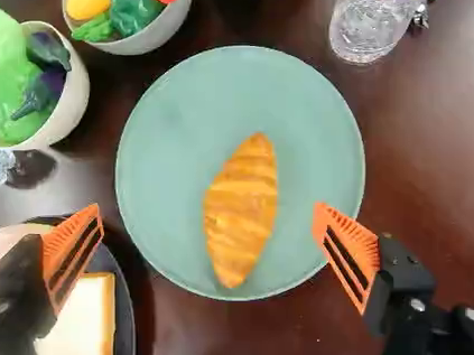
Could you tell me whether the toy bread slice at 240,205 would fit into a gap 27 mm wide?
No.
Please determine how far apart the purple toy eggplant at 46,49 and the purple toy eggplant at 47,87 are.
Just about 46 mm.
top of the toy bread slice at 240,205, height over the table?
Its top is 46 mm up.
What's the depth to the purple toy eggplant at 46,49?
I'd estimate 293 mm.
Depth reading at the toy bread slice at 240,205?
Estimated at 230 mm.
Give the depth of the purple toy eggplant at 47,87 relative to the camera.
283 mm from the camera.
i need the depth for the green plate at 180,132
Depth: 305 mm.
